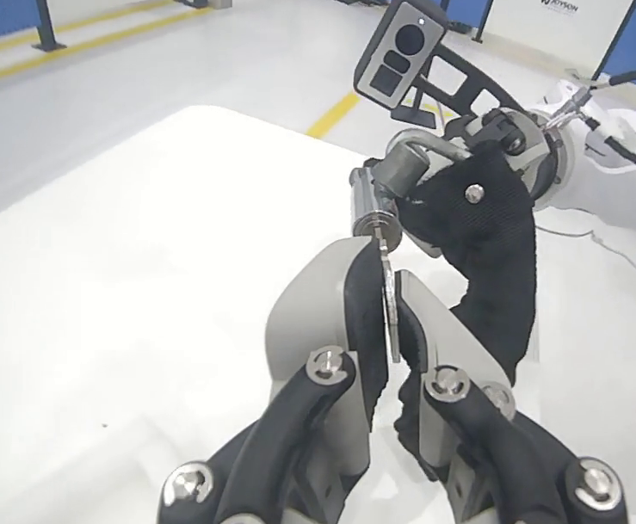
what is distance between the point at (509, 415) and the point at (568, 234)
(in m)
Around 2.138 m.
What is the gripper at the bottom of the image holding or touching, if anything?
A thin metal key
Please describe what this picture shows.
Above a white surface, a robotic gripper in the foreground is positioned around a thin metal piece that meets a silver cylindrical object held by a second, black-covered gripper.
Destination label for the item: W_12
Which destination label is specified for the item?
W_12
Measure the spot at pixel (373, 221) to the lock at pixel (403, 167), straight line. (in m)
Around 0.037 m.
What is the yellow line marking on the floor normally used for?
Marking out floor areas
